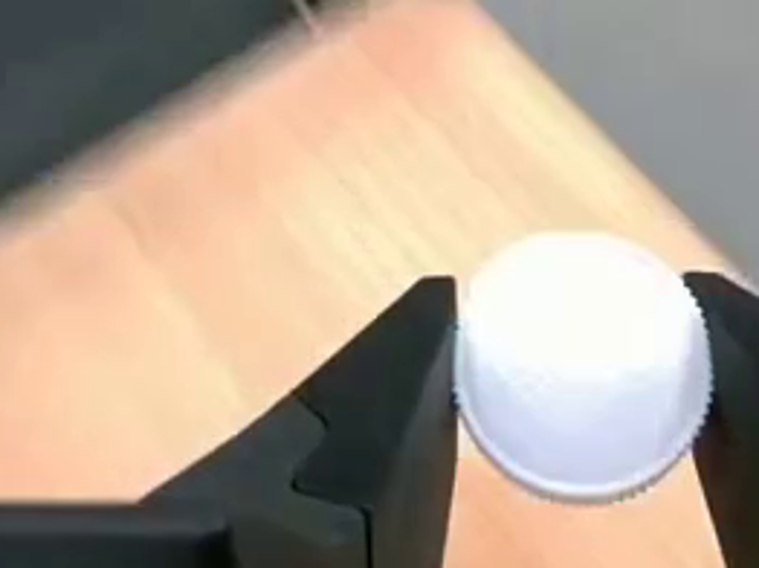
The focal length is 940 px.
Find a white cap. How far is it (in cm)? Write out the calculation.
Pixel: (580, 331)
Edges: (583, 233), (583, 499)
Size in the image = 499 − 233 = 266 px
Physical size ≈ 2.6 cm
Depth = focal length × physical size ÷ size in the image = 940 × 2.6 ÷ 266 = 9.2 cm
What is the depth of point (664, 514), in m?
0.17
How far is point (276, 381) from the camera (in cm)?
17.9
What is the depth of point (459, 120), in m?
0.21
